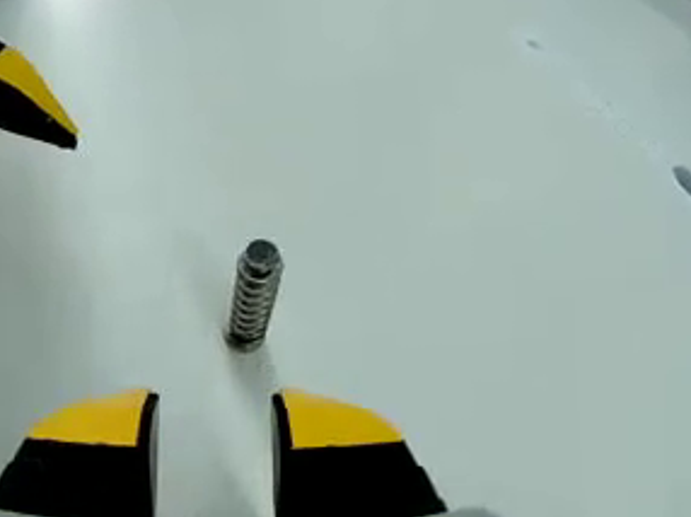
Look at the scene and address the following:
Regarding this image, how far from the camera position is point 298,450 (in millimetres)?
90

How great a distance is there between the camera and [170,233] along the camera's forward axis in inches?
9.18

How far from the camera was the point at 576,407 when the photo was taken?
22.9 centimetres

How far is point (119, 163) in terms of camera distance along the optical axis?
251mm

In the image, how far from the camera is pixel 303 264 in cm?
24.3

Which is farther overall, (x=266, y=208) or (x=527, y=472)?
(x=266, y=208)

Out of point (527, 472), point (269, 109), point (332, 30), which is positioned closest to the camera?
point (527, 472)

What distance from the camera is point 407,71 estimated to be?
0.38 metres

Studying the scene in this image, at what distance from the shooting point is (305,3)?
0.42m

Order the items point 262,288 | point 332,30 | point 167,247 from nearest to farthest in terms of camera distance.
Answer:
1. point 262,288
2. point 167,247
3. point 332,30

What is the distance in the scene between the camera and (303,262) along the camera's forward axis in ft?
0.80

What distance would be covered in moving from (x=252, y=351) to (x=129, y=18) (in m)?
0.30

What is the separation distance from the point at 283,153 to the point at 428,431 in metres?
0.17

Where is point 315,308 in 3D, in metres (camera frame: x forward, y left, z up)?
(0.230, 0.013, -0.022)

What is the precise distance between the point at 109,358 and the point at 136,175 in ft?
0.35

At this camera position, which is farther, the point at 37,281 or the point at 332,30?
the point at 332,30

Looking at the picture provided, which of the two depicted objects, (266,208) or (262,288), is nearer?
(262,288)

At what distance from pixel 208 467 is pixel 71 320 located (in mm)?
85

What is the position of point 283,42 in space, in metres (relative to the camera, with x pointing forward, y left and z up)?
(0.365, 0.044, 0.165)

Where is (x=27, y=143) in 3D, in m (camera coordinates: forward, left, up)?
(0.242, 0.178, 0.060)

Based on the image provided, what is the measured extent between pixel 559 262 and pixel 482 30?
0.29 m

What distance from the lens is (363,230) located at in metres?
0.27

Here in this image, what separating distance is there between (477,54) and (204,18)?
0.24 metres
